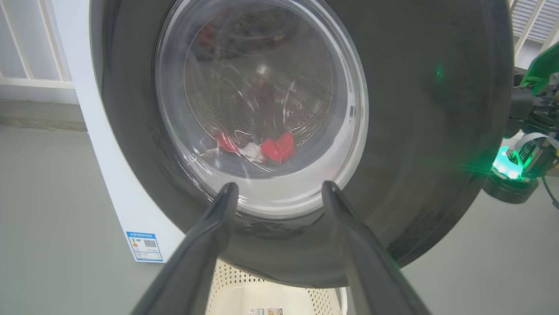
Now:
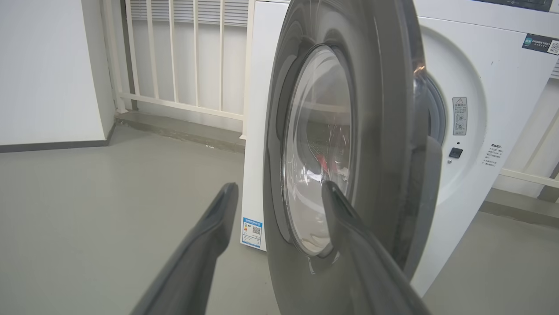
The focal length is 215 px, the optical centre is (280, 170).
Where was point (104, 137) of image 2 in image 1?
out of view
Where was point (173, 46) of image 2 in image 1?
out of view
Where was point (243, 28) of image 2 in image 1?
out of view
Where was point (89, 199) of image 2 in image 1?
out of view
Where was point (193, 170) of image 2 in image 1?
[68, 171]
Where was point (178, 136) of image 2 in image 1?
[47, 125]
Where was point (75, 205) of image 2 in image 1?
out of view
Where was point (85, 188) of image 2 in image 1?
out of view
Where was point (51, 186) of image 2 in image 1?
out of view
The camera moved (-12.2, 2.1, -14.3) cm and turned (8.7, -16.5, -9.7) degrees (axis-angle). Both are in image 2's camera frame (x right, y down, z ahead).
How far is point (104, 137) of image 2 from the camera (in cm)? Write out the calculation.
Same point in image 1: out of view, so can't triangulate
Depth ~ 143.4 cm
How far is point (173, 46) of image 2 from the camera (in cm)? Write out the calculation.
Same point in image 1: out of view, so can't triangulate
Depth ~ 148.6 cm
